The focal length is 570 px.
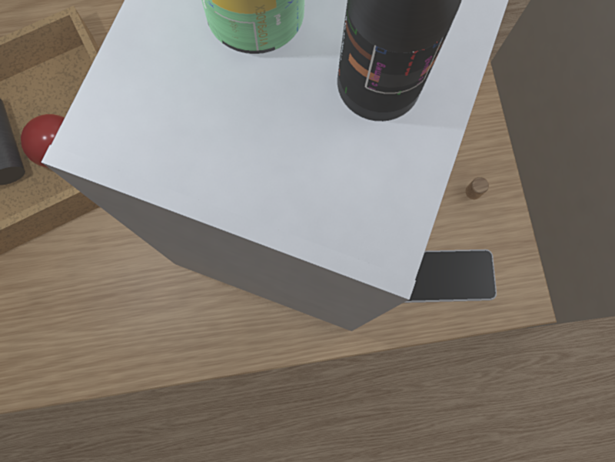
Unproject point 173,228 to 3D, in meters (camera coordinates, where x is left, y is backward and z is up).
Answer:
(0.109, -0.460, 0.002)

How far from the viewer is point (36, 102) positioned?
852 mm

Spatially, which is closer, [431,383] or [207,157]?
[207,157]

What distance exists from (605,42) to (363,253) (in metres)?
0.957

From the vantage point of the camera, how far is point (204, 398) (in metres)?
1.593

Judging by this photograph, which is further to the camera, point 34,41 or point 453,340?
point 453,340

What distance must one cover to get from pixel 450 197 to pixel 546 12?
708 mm

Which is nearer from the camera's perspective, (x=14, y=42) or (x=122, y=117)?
(x=122, y=117)

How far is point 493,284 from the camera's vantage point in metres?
0.794

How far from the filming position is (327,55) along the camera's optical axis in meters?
0.410

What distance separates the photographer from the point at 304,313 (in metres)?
0.781

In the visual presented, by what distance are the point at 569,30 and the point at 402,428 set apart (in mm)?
1087

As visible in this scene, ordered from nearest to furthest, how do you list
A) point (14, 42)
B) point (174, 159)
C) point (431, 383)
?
point (174, 159) → point (14, 42) → point (431, 383)

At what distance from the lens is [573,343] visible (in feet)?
5.383

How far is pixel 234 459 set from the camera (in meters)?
1.559

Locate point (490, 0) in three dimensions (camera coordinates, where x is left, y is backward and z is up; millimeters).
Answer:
(-136, -421, 171)

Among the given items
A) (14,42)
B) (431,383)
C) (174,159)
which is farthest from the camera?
(431,383)

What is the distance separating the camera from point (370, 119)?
39.8 centimetres

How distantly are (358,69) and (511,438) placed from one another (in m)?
1.508

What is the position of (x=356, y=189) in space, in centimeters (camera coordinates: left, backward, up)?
(-3.3, -38.8, 2.9)

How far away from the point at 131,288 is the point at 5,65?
1.250ft

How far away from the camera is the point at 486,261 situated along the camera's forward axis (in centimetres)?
80.1

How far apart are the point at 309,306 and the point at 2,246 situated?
0.442 metres
